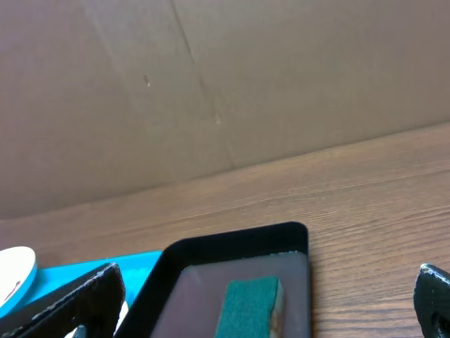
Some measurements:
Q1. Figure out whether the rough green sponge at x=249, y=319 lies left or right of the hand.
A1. left

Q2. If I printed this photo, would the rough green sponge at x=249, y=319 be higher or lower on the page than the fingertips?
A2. lower

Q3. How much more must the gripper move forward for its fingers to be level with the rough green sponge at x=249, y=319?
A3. 0.117 m

